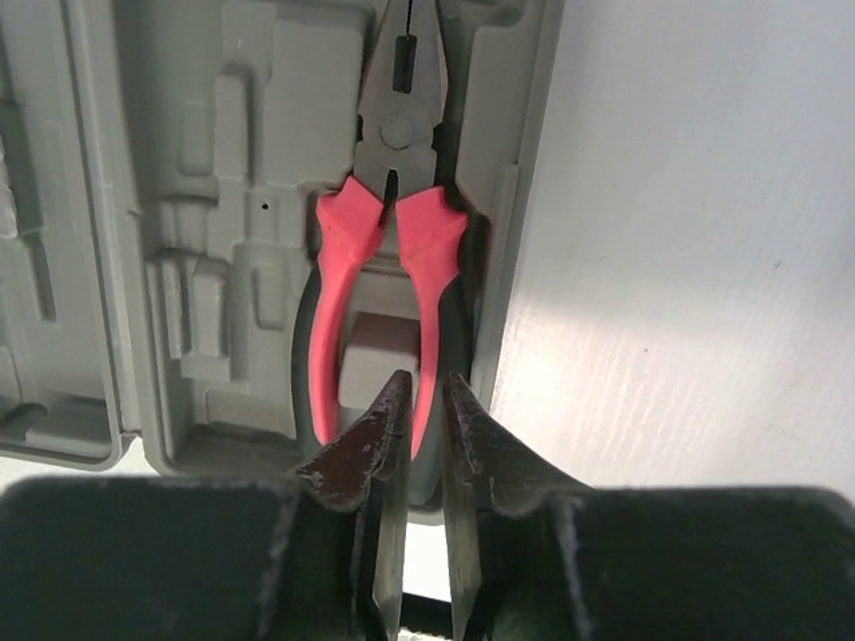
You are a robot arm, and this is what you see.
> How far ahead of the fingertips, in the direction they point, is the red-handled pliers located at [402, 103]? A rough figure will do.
0.06 m
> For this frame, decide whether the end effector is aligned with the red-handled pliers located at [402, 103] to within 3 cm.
no
